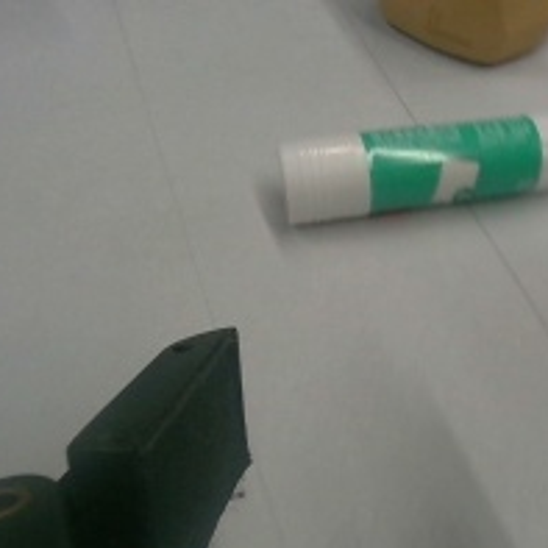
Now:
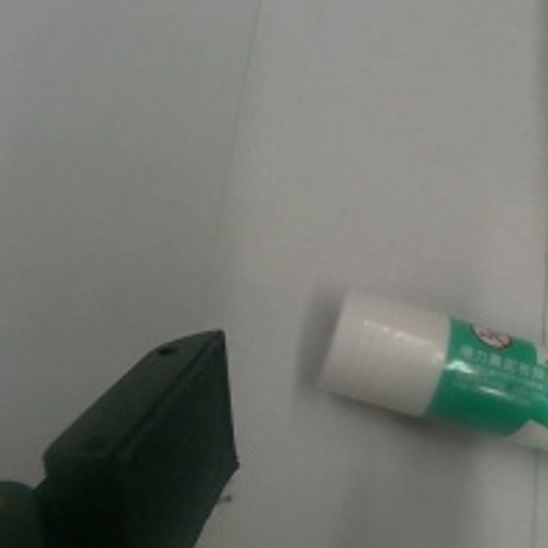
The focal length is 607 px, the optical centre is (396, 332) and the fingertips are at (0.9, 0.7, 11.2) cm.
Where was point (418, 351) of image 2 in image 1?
[346, 156]
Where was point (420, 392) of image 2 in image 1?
[361, 189]
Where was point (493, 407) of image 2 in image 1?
[415, 171]
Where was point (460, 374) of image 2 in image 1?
[380, 155]
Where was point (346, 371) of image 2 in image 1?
[304, 199]
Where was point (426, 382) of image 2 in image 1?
[362, 177]
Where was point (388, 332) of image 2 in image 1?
[319, 153]
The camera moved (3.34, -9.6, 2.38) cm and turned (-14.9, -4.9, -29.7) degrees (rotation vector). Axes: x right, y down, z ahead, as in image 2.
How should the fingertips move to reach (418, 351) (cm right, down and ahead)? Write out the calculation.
Same point in image 1: (346, 156)
Lens distortion: small
Without the rotation = (346, 156) rotated by (14.9, 4.9, 29.7) degrees = (542, -15)
Disparity in y = -15 - 351 = -366 px
Pixels from centre = -15 - 332 = -347 px
Depth = (focal length * move down - pixels from centre * move ahead) / disparity = (607 * (-9.6) - (-347) * 2.38) / (-366) = (-5827.2 - (-825.86)) / (-366) = -5001.34 / (-366) = 13.7 cm
Right of the camera = (x - centre x) * depth / focal length = (418 - 396) * 13.7 / 607 = 0.5 cm
Down from the camera = (y - centre y) * depth / focal length = (351 - 332) * 13.7 / 607 = 0.4 cm
From the fingertips = (right, down, depth) - fingertips = (0.5, 0.4, 13.7) - (0.9, 0.7, 11.2) = (-0.4, -0.3, 2.5) cm
Is that point where the fingertips would close? no
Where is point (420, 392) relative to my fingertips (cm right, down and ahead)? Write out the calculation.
Same point in image 1: (361, 189)
Lens distortion: small
Without the rotation = (361, 189) rotated by (14.9, 4.9, 29.7) degrees = (537, 29)
Disparity in y = 29 - 392 = -363 px
Pixels from centre = 29 - 332 = -303 px
Depth = (focal length * move down - pixels from centre * move ahead) / disparity = (607 * (-9.6) - (-303) * 2.38) / (-363) = (-5827.2 - (-721.14)) / (-363) = -5106.06 / (-363) = 14.1 cm
Right of the camera = (x - centre x) * depth / focal length = (420 - 396) * 14.1 / 607 = 0.6 cm
Down from the camera = (y - centre y) * depth / focal length = (392 - 332) * 14.1 / 607 = 1.4 cm
From the fingertips = (right, down, depth) - fingertips = (0.6, 1.4, 14.1) - (0.9, 0.7, 11.2) = (-0.3, 0.7, 2.9) cm
Is that point where the fingertips would close? no
